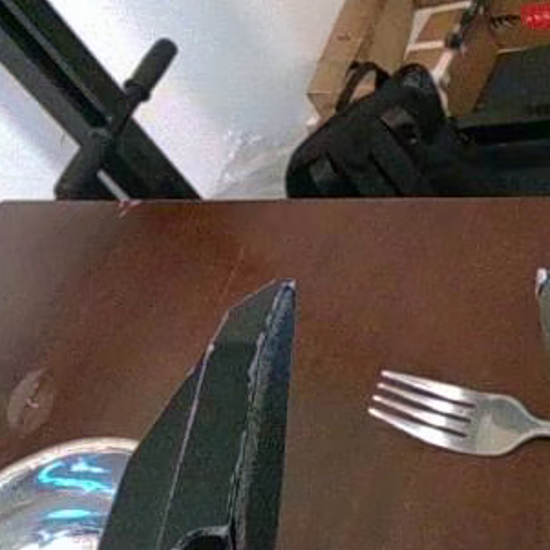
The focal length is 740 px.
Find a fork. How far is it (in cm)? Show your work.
Pixel: (465, 415)
Opposite edges: (454, 452), (468, 388)
Apparent size = √((468 - 454)² + (452 - 388)²) = 66 px
Real size ≈ 2.3 cm
Distance from the camera = focal length · real size / apparent size = 740 · 2.3 / 66 = 25.8 cm
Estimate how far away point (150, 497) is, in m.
0.070
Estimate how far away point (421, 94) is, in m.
0.985
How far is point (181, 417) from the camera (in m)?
0.078
